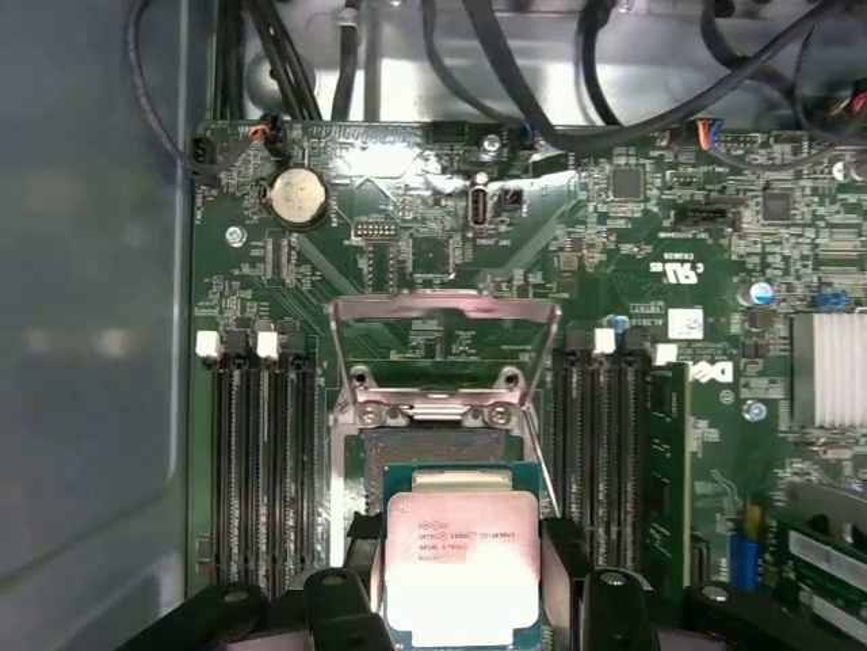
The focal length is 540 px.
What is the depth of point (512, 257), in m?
0.202
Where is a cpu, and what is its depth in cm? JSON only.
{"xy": [463, 577], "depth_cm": 14.4}
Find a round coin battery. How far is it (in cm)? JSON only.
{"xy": [300, 197], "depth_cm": 19.4}
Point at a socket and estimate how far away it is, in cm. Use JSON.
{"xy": [408, 440], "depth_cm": 19.4}
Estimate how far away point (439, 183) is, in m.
0.202
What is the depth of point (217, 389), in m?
0.195
